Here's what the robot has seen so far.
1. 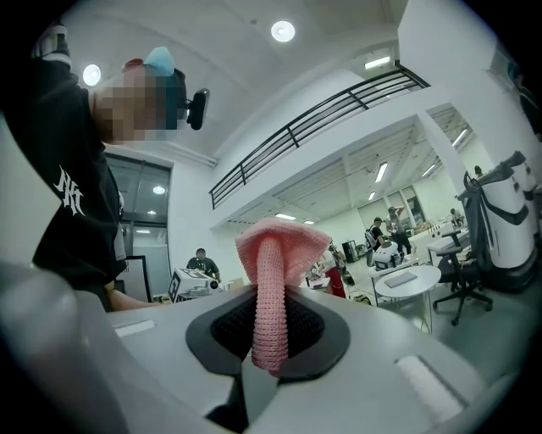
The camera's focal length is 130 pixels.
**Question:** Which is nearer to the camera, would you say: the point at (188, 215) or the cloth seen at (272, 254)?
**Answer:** The cloth seen at (272, 254)

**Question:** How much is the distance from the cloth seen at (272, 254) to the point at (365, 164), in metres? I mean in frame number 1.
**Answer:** Approximately 3.90 meters

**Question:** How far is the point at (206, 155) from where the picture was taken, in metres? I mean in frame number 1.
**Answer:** Approximately 4.14 meters

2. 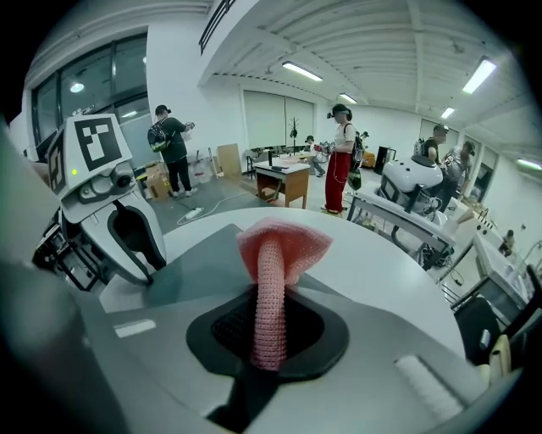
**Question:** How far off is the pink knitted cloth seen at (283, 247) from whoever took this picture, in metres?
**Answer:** Approximately 0.10 meters

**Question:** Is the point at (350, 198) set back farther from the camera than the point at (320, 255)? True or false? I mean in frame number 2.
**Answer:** True

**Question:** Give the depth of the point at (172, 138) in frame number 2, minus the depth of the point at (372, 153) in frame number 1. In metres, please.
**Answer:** -0.73 meters

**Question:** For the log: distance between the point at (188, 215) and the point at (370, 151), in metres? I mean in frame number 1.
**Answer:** Approximately 5.01 meters

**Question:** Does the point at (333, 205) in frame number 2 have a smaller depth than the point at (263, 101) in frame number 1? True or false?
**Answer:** True

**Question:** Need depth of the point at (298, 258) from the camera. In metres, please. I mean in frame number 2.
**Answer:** Approximately 0.10 meters

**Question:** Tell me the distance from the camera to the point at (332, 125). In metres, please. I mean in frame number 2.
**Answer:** Approximately 4.37 meters

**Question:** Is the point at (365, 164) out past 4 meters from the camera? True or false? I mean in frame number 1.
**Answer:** False

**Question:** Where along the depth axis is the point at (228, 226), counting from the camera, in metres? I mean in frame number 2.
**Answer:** Approximately 0.20 meters

